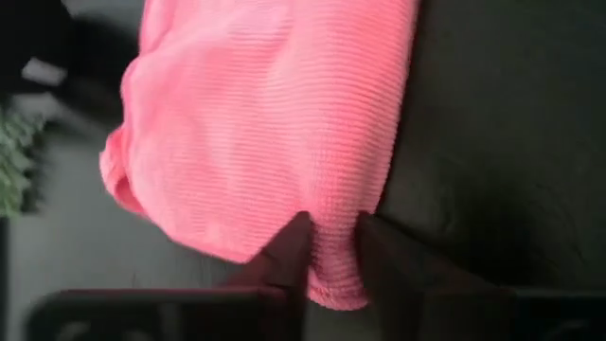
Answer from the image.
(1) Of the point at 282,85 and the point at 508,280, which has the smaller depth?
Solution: the point at 508,280
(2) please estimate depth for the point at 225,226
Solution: approximately 12.4 cm
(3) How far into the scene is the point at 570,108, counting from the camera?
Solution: approximately 8.9 cm
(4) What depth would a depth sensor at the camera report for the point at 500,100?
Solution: approximately 9.8 cm
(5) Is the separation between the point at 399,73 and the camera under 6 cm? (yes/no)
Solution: no
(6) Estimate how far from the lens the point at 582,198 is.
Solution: approximately 8.5 cm
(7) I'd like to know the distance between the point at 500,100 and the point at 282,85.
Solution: approximately 7.4 cm
